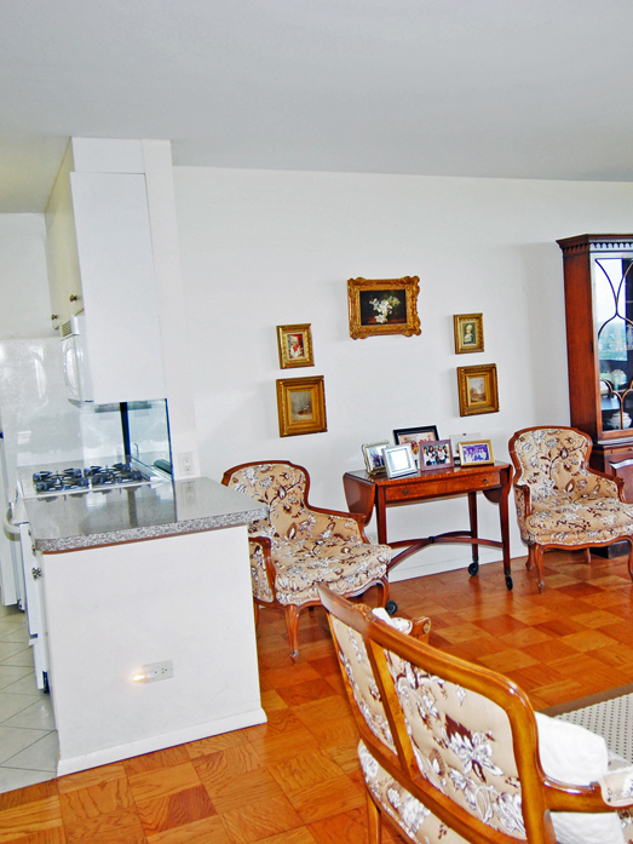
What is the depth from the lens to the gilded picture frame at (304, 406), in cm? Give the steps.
Opposite edges: (298, 377), (302, 434)
Real size across the view: about 34.8 cm
Size in pixels = sqrt((302 - 298)^2 + (434 - 377)^2) = 57 px
Focal length: about 790 px
Depth = focal length * real size / size in pixels = 790 * 34.8 / 57 = 482.3 cm
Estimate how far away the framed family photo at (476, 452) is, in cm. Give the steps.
Opposite edges: (458, 451), (493, 451)
Real size across the view: about 20.9 cm
Size in pixels = 493 - 458 = 35 px
Depth = focal length * real size / size in pixels = 790 * 20.9 / 35 = 471.7 cm
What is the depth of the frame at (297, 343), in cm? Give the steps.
Opposite edges: (293, 324), (297, 367)
Real size across the view: about 26.0 cm
Size in pixels = sqrt((297 - 293)^2 + (367 - 324)^2) = 43 px
Depth = focal length * real size / size in pixels = 790 * 26.0 / 43 = 477.7 cm
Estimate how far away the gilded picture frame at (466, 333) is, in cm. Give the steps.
Opposite edges: (467, 313), (467, 353)
Real size across the view: about 26.4 cm
Size in pixels = 353 - 313 = 40 px
Depth = focal length * real size / size in pixels = 790 * 26.4 / 40 = 521.4 cm
